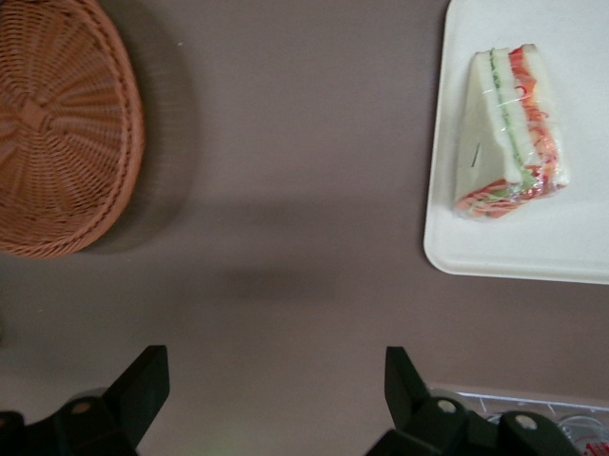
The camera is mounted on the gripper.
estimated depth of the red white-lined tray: Not in the image
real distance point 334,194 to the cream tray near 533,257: 205 mm
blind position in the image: Not in the image
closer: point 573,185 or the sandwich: The sandwich
